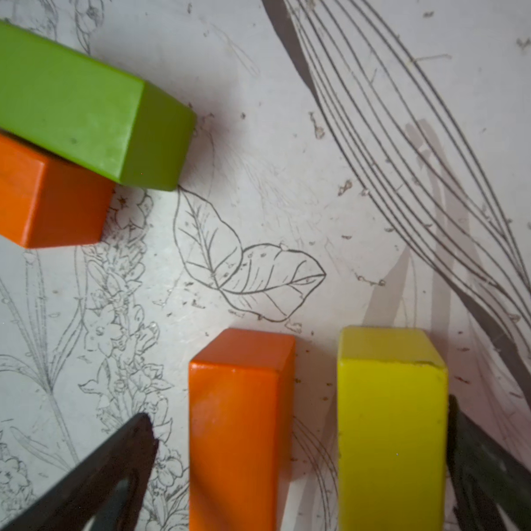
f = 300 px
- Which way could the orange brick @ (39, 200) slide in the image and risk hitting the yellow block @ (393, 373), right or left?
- Right.
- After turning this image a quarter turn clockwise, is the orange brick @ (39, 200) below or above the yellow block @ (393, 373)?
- Above.
